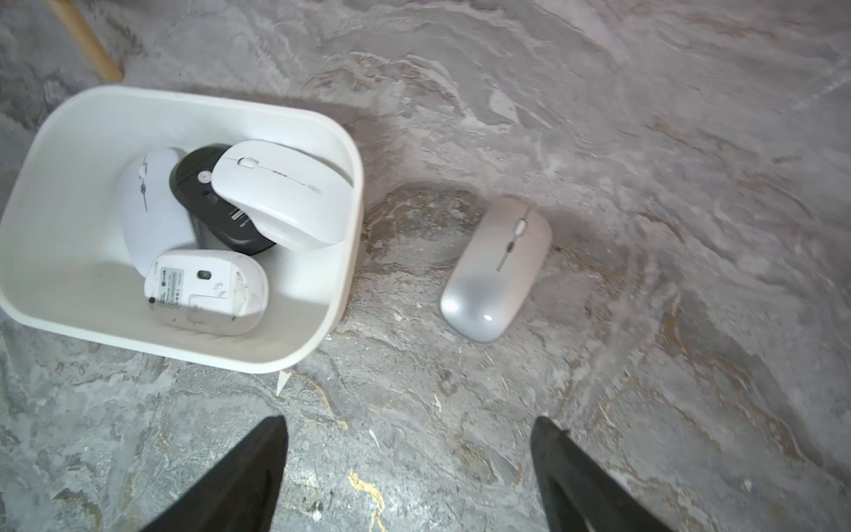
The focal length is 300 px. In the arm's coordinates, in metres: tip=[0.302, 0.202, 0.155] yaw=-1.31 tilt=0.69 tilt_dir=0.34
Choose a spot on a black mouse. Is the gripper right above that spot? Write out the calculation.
Black mouse: at (226, 220)
Spot straight below the gripper: (421, 375)
Offset right in the image ≈ -0.152 m
Offset up in the image ≈ 0.108 m
Image right, in the arm's axes = (cos(yaw), sin(yaw)) = (cos(-1.31), sin(-1.31)) = (0.258, -0.966)
Image up, in the arm's axes = (-sin(yaw), cos(yaw)) = (0.966, 0.258)
Move = offset right * image right + offset up * image up = -0.152 * (0.258, -0.966) + 0.108 * (0.966, 0.258) = (0.065, 0.175) m
New position = tip + move = (0.302, 0.202) + (0.065, 0.175) = (0.367, 0.377) m
Distance to move = sqrt(0.065^2 + 0.175^2) = 0.187 m
Lined up (within 0.02 m)? 0.187 >= 0.02, so no
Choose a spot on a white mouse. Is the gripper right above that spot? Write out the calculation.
White mouse: at (294, 196)
Spot straight below the gripper: (421, 375)
Offset right in the image ≈ -0.092 m
Offset up in the image ≈ 0.120 m
Image right, in the arm's axes = (cos(yaw), sin(yaw)) = (cos(-1.31), sin(-1.31)) = (0.258, -0.966)
Image up, in the arm's axes = (-sin(yaw), cos(yaw)) = (0.966, 0.258)
Move = offset right * image right + offset up * image up = -0.092 * (0.258, -0.966) + 0.120 * (0.966, 0.258) = (0.092, 0.120) m
New position = tip + move = (0.302, 0.202) + (0.092, 0.120) = (0.394, 0.322) m
Distance to move = sqrt(0.092^2 + 0.120^2) = 0.151 m
Lined up (within 0.02 m)? 0.151 >= 0.02, so no
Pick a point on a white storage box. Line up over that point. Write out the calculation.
White storage box: at (72, 281)
Spot straight below the gripper: (421, 375)
Offset right in the image ≈ -0.270 m
Offset up in the image ≈ 0.063 m
Image right, in the arm's axes = (cos(yaw), sin(yaw)) = (cos(-1.31), sin(-1.31)) = (0.258, -0.966)
Image up, in the arm's axes = (-sin(yaw), cos(yaw)) = (0.966, 0.258)
Move = offset right * image right + offset up * image up = -0.270 * (0.258, -0.966) + 0.063 * (0.966, 0.258) = (-0.009, 0.277) m
New position = tip + move = (0.302, 0.202) + (-0.009, 0.277) = (0.293, 0.479) m
Distance to move = sqrt((-0.009)^2 + 0.277^2) = 0.277 m
Lined up before moving (within 0.02 m)? 0.277 >= 0.02, so no
